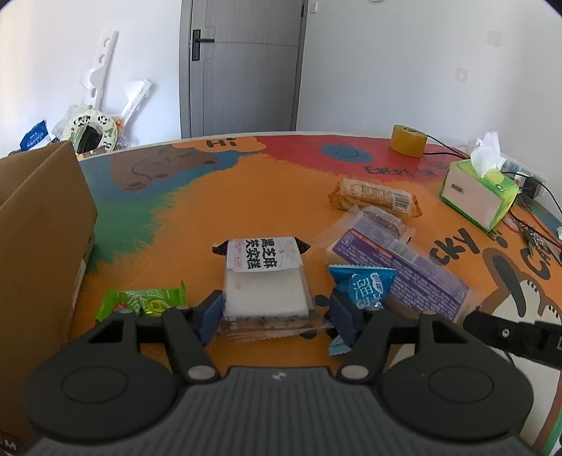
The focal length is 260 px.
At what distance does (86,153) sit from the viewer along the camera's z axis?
3.880 ft

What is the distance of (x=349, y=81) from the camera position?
1177 millimetres

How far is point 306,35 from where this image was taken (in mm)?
1438

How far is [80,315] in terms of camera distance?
0.461ft

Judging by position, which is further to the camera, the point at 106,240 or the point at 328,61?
the point at 328,61

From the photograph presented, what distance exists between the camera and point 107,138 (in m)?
1.20

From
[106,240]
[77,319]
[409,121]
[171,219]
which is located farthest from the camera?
[409,121]

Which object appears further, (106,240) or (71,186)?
(106,240)

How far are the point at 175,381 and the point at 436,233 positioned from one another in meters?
0.29

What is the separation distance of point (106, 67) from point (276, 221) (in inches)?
68.43

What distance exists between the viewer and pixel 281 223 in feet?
0.81

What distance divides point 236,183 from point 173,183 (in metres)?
0.08

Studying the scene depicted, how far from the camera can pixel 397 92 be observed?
2.958 ft

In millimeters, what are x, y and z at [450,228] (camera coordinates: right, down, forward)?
(207, -7, 267)

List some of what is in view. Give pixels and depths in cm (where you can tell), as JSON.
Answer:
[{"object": "brown cake packet", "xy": [381, 218], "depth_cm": 22.4}, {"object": "tape roll", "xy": [408, 145], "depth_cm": 46.6}, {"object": "open cardboard box", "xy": [39, 225]}, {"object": "long purple packet", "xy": [404, 274], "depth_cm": 16.2}, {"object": "colourful table mat", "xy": [197, 225], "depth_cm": 23.6}, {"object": "small blue packet", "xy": [365, 286], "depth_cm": 14.3}]

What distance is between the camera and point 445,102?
692mm

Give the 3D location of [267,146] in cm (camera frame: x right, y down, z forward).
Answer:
(-1.9, -14.8, 42.4)

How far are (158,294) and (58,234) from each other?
0.08 metres
